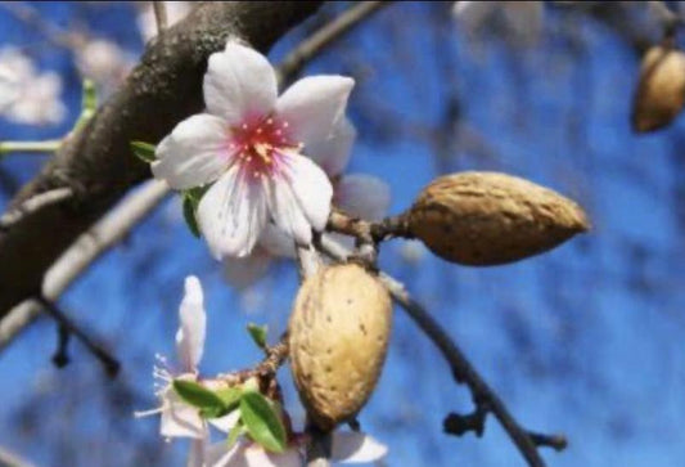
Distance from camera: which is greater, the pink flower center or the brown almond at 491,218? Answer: pink flower center
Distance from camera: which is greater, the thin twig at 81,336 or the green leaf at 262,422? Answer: thin twig
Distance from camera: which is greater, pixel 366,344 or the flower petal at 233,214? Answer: flower petal at 233,214
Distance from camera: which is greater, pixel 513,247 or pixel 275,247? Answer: pixel 275,247
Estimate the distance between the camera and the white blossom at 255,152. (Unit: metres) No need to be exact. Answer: 0.43
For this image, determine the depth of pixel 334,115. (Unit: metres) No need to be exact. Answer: 0.43
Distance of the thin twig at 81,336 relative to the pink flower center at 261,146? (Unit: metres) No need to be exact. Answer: 0.12
